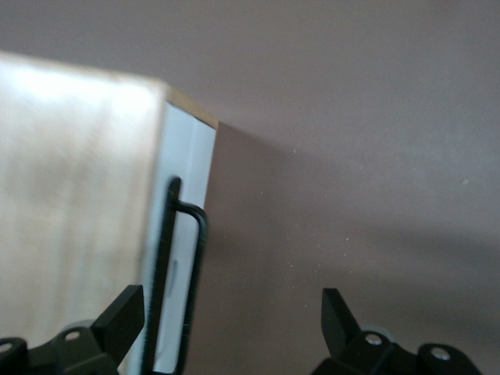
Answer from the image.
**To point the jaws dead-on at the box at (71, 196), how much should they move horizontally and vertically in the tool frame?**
0.110 meters to the left; 0.055 meters up

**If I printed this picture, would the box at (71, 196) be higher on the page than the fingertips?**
Yes

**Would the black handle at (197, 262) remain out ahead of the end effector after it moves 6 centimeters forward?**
Yes

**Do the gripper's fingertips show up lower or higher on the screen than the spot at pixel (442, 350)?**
Higher

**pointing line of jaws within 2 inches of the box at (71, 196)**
No

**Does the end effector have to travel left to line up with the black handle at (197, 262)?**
Yes

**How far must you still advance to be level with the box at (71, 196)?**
Roughly 0.041 meters

